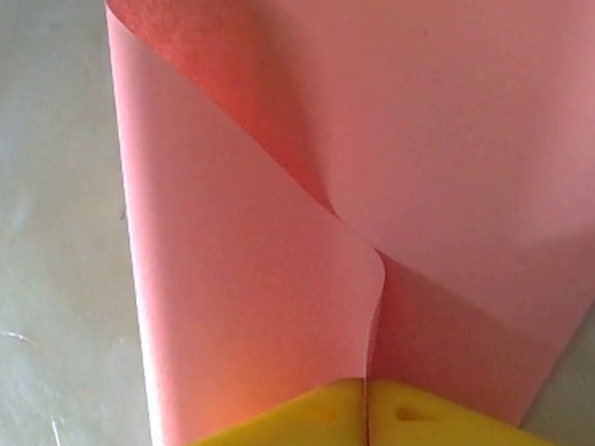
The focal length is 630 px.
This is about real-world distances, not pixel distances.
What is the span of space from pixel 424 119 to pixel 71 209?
7.9 centimetres

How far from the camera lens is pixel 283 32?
0.106 m

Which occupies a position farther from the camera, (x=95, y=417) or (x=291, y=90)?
(x=95, y=417)

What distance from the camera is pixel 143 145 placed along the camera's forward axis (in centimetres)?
12.3

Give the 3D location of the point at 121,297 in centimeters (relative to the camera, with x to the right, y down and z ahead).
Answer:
(-3.4, 1.4, 12.7)

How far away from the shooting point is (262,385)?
4.19 inches

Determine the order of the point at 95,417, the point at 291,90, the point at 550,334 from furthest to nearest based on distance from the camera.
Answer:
the point at 95,417, the point at 291,90, the point at 550,334

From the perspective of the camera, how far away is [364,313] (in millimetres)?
97

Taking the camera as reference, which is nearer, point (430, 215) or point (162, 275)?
point (430, 215)

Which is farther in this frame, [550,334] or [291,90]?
[291,90]

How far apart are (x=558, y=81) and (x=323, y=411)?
0.054 m

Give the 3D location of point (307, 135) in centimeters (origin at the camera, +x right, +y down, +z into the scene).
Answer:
(0.2, -1.4, 10.3)

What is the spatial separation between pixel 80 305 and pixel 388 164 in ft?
0.238

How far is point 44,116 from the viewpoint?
0.463ft

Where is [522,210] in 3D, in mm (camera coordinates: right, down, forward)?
(31, -2, 85)

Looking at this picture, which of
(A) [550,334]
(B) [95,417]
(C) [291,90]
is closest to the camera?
(A) [550,334]

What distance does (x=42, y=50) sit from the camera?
14.3 cm

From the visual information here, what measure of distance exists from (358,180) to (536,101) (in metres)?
0.029

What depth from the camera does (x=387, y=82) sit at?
0.095 m

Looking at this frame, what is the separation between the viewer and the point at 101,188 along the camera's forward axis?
131mm

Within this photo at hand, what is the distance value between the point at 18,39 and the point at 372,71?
9.2cm

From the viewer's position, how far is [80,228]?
5.25 inches
